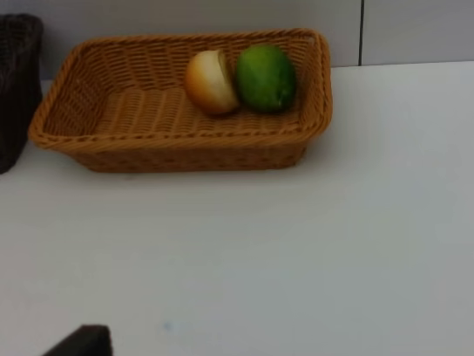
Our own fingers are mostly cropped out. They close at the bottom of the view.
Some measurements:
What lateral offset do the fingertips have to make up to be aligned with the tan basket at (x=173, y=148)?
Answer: It's 95 millimetres left.
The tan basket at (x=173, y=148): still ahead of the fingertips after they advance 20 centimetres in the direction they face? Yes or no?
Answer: yes
